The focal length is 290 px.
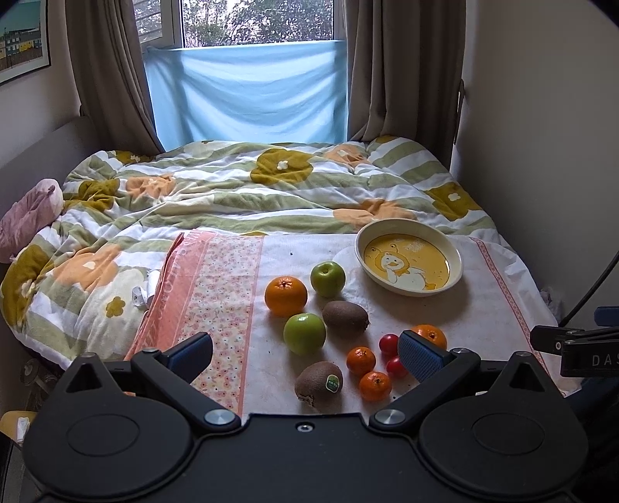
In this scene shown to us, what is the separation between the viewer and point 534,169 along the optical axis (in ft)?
2.575

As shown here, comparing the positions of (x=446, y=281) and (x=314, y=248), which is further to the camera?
(x=314, y=248)

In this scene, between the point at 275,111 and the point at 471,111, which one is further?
the point at 275,111

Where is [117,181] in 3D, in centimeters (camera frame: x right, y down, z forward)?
(-81.0, -37.8, 101.5)

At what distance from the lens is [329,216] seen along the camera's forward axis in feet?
2.945

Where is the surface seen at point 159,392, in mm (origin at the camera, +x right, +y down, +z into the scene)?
(-42, 36, 71)

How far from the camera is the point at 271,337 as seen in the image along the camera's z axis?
0.395 metres

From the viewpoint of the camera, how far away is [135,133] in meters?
1.312

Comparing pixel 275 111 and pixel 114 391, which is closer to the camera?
pixel 114 391

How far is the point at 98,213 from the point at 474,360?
3.998 feet

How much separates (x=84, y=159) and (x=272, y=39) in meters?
1.166

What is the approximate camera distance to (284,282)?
1.327ft

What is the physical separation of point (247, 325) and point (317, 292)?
0.115m

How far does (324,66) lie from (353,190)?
87.9cm

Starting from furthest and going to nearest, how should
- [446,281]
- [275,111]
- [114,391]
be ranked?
[275,111] → [446,281] → [114,391]

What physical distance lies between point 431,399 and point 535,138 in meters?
1.198

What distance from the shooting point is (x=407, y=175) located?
3.770 ft

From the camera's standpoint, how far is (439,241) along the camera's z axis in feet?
1.688

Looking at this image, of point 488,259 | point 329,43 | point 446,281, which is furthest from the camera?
point 329,43

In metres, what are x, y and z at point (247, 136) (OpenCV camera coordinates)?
(-0.336, -0.776, 1.541)

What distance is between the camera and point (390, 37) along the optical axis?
94.5cm

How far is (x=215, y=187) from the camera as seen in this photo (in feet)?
3.481

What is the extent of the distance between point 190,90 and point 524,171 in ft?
5.670
